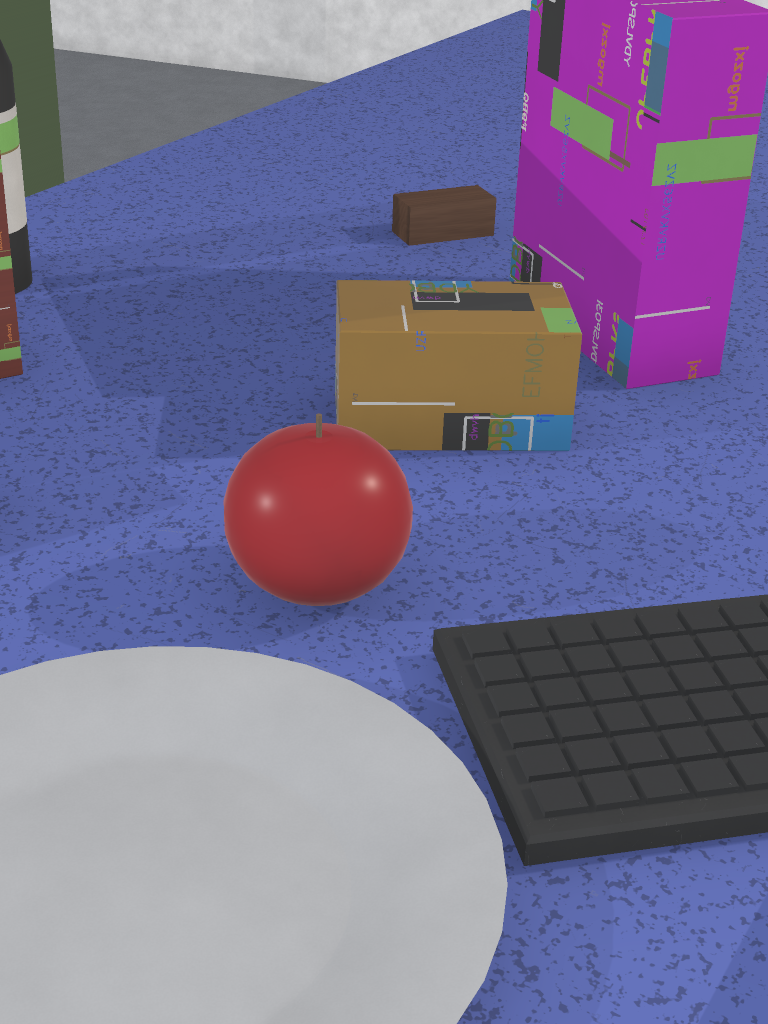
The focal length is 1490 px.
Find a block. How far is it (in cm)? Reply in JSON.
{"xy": [443, 215], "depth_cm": 104.3}
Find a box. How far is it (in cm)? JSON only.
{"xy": [457, 364], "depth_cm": 75.7}
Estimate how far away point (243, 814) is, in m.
0.532
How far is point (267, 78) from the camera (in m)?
3.962
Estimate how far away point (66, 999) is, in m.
0.458
